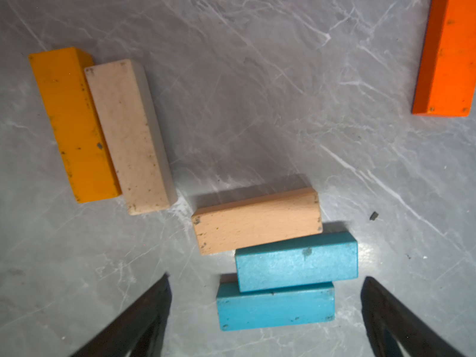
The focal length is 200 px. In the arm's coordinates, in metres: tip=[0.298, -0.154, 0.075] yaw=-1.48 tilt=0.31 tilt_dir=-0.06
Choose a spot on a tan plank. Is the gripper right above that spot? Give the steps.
Tan plank: pixel (277, 217)
Spot straight below the gripper: (264, 238)
Offset right in the picture ≈ 0.008 m
Offset up in the picture ≈ 0.014 m
Picture right, in the arm's axes = (cos(yaw), sin(yaw)) = (cos(-1.48), sin(-1.48)) = (0.091, -0.996)
Picture up, in the arm's axes = (-sin(yaw), cos(yaw)) = (0.996, 0.091)
Move = offset right × picture right + offset up × picture up = 0.008 × (0.091, -0.996) + 0.014 × (0.996, 0.091) = (0.015, -0.007) m
Goal = tip + move = (0.298, -0.154) + (0.015, -0.007) = (0.313, -0.161) m
Length of the move = √(0.015² + (-0.007)²) = 0.017 m
Lined up (within 0.02 m)? 0.017 < 0.02, so yes
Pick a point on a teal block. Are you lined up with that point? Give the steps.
Teal block: pixel (318, 258)
Spot straight below the gripper: (264, 238)
Offset right in the picture ≈ 0.040 m
Offset up in the picture ≈ -0.016 m
Picture right, in the arm's axes = (cos(yaw), sin(yaw)) = (cos(-1.48), sin(-1.48)) = (0.091, -0.996)
Picture up, in the arm's axes = (-sin(yaw), cos(yaw)) = (0.996, 0.091)
Move = offset right × picture right + offset up × picture up = 0.040 × (0.091, -0.996) + (-0.016) × (0.996, 0.091) = (-0.012, -0.041) m
Goal = tip + move = (0.298, -0.154) + (-0.012, -0.041) = (0.286, -0.195) m
Length of the move = √((-0.012)² + (-0.041)²) = 0.043 m
Lined up (within 0.02 m)? 0.043 ≥ 0.02, so no
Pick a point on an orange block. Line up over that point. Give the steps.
Orange block: pixel (459, 20)
Spot straight below the gripper: (264, 238)
Offset right in the picture ≈ 0.117 m
Offset up in the picture ≈ 0.131 m
Picture right, in the arm's axes = (cos(yaw), sin(yaw)) = (cos(-1.48), sin(-1.48)) = (0.091, -0.996)
Picture up, in the arm's axes = (-sin(yaw), cos(yaw)) = (0.996, 0.091)
Move = offset right × picture right + offset up × picture up = 0.117 × (0.091, -0.996) + 0.131 × (0.996, 0.091) = (0.141, -0.105) m
Goal = tip + move = (0.298, -0.154) + (0.141, -0.105) = (0.439, -0.259) m
Length of the move = √(0.141² + (-0.105)²) = 0.176 m
Already lined up (within 0.02 m)? 0.176 ≥ 0.02, so no
